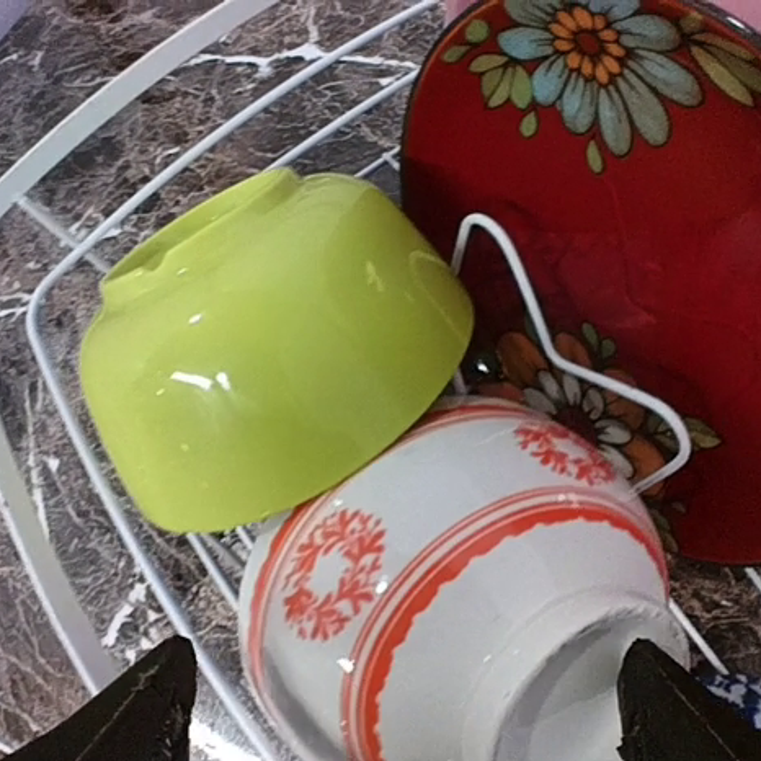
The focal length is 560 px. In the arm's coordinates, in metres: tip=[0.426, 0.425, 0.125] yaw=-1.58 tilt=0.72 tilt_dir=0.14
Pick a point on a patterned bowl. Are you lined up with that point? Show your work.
Patterned bowl: at (454, 605)
Spot straight below the gripper: (408, 677)
Offset right in the image: about 0.009 m
Offset up in the image: about 0.015 m
Image right, in the arm's axes = (cos(yaw), sin(yaw)) = (cos(-1.58), sin(-1.58)) = (-0.009, -1.000)
Image up, in the arm's axes = (-sin(yaw), cos(yaw)) = (1.000, -0.009)
Move = offset right * image right + offset up * image up = 0.009 * (-0.009, -1.000) + 0.015 * (1.000, -0.009) = (0.015, -0.009) m
New position = tip + move = (0.426, 0.425) + (0.015, -0.009) = (0.441, 0.416) m
Length of the move = sqrt(0.015^2 + (-0.009)^2) = 0.017 m
Lined up (within 0.02 m)? 0.017 < 0.02, so yes
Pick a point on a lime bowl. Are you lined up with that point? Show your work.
Lime bowl: at (268, 368)
Spot straight below the gripper: (408, 677)
Offset right in the image: about -0.027 m
Offset up in the image: about 0.059 m
Image right, in the arm's axes = (cos(yaw), sin(yaw)) = (cos(-1.58), sin(-1.58)) = (-0.009, -1.000)
Image up, in the arm's axes = (-sin(yaw), cos(yaw)) = (1.000, -0.009)
Move = offset right * image right + offset up * image up = -0.027 * (-0.009, -1.000) + 0.059 * (1.000, -0.009) = (0.059, 0.026) m
New position = tip + move = (0.426, 0.425) + (0.059, 0.026) = (0.485, 0.451) m
Length of the move = sqrt(0.059^2 + 0.026^2) = 0.064 m
Lined up (within 0.02 m)? 0.064 >= 0.02, so no
